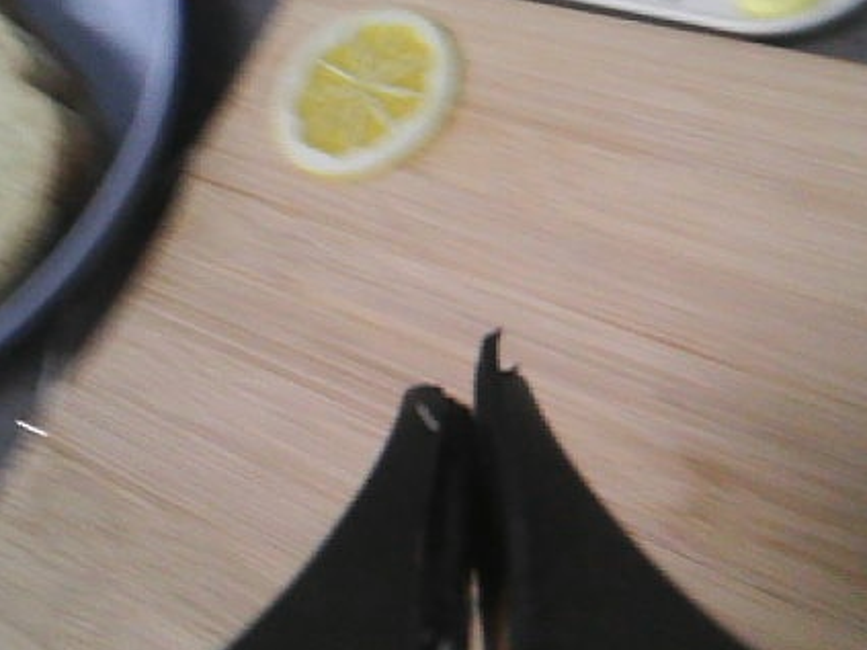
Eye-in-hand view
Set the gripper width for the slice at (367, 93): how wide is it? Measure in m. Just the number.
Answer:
0.061
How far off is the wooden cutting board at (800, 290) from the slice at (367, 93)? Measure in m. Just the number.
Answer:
0.134
